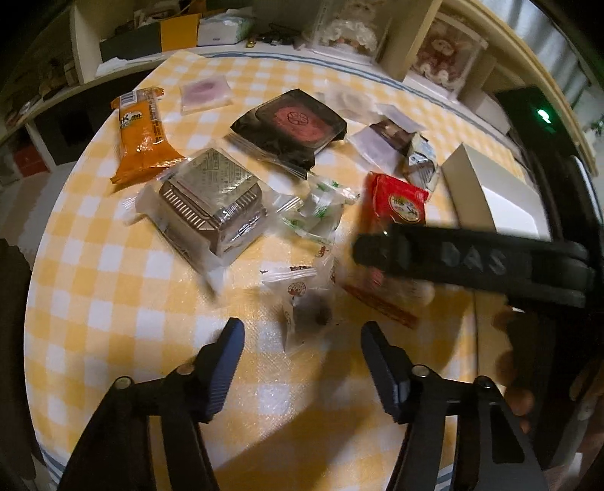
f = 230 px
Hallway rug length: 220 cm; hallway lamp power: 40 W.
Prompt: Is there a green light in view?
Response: Yes, on the black device.

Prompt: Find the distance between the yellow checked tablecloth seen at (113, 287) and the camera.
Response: 14.0cm

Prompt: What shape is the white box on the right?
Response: Rectangular.

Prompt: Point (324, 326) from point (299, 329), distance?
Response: 1.7cm

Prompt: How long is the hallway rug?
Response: 220 cm.

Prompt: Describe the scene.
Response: Several wrapped snacks and small packets lie on a table with a yellow and white checked cloth. Black gripper fingers reach in from the bottom, and a dark device with a green light is on the right. Shelves with various items are in the background.

